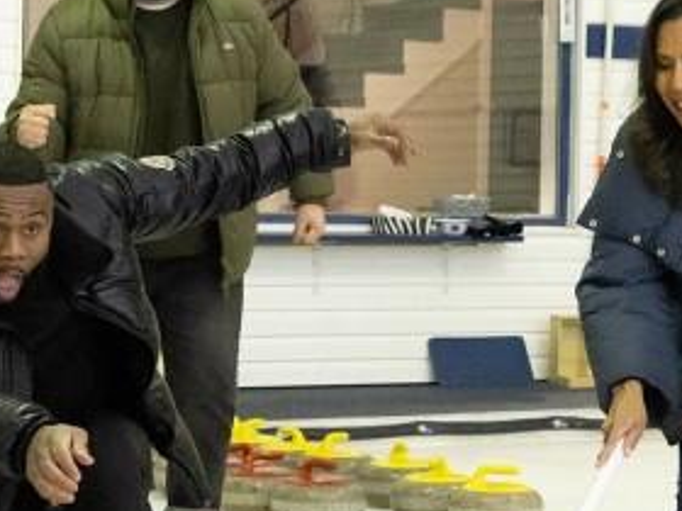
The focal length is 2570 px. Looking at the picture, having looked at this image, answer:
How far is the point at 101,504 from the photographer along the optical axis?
14.1ft

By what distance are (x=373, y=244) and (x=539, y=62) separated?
1.38m

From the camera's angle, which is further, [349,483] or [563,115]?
[563,115]

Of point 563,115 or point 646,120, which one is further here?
point 563,115

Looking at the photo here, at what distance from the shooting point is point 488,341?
1237 cm

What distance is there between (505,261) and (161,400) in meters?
8.08

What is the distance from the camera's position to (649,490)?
8.23 meters

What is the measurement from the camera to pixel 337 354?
1208cm

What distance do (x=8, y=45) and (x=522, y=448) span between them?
313cm

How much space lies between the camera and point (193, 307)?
6.00 metres

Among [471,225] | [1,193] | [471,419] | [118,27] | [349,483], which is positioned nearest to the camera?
[1,193]

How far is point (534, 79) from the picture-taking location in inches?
501

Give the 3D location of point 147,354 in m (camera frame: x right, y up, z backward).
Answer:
(-0.33, -0.17, -4.40)

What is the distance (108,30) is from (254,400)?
5.42 m

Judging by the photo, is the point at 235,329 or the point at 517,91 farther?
the point at 517,91

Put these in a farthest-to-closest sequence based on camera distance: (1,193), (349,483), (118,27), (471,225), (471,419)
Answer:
(471,225)
(471,419)
(349,483)
(118,27)
(1,193)

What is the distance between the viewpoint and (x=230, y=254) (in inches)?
237

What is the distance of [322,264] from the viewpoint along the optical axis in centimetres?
1202

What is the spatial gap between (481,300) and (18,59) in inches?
102

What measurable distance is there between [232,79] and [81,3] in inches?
16.4

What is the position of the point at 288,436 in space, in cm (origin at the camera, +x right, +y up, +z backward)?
(-16, -57, -806)

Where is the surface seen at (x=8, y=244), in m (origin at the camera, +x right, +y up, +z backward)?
(-0.53, 0.02, -4.15)

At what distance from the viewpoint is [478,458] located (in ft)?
30.5
